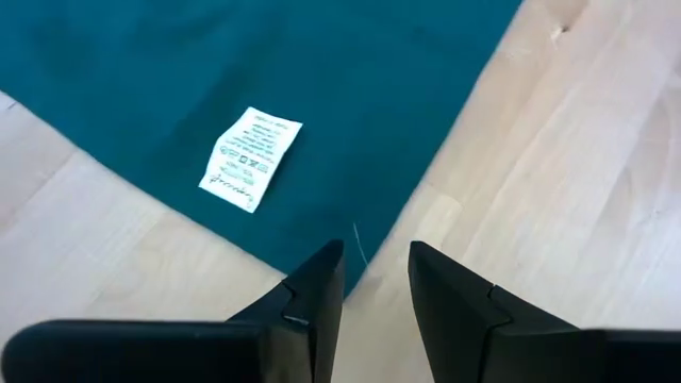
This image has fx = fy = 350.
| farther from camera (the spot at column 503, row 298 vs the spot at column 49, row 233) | The spot at column 49, row 233 |
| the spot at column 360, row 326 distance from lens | 13 centimeters |
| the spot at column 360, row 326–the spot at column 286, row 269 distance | 3 centimeters |
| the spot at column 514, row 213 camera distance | 14 centimeters |
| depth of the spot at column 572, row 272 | 13 centimeters |
